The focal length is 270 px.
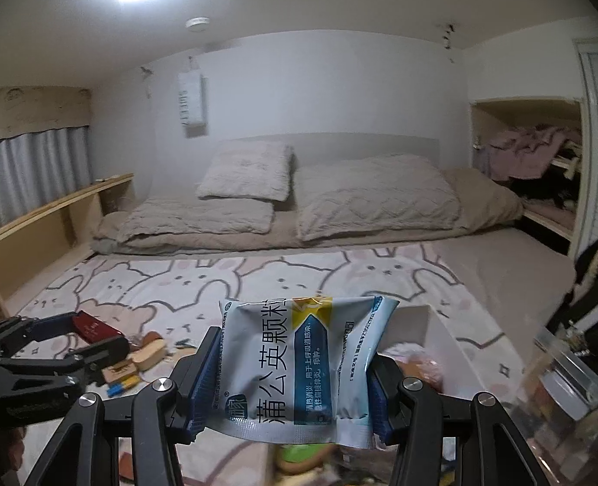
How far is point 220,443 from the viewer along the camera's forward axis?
294 millimetres

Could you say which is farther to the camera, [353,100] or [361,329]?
[353,100]

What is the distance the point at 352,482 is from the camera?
184mm

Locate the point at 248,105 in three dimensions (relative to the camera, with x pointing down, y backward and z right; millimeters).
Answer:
(-686, -1185, -242)

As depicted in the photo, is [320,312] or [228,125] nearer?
[320,312]

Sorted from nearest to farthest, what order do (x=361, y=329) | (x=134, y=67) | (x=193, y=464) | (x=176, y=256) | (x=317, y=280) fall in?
(x=361, y=329)
(x=193, y=464)
(x=317, y=280)
(x=176, y=256)
(x=134, y=67)

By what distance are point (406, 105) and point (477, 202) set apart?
617mm

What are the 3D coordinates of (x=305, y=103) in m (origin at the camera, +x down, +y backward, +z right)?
(-0.684, -1.186, 0.037)

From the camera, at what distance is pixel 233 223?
3.208ft

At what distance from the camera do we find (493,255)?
748 millimetres

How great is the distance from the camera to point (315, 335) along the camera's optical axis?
0.327 ft

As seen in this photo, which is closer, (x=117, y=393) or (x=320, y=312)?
(x=320, y=312)

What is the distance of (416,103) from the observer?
1.168 meters

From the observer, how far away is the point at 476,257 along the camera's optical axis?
2.467ft

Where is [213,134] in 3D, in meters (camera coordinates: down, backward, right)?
(-0.557, -1.236, -0.423)

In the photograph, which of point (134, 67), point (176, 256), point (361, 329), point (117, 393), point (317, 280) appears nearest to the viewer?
point (361, 329)

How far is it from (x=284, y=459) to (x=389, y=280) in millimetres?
568

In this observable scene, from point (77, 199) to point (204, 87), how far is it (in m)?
0.812

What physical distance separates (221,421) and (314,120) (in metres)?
1.322

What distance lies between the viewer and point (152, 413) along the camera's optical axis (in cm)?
5.6

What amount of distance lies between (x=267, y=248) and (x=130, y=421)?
2.979 feet

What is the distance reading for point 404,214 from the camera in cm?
94.2

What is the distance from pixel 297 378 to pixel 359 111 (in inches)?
53.09
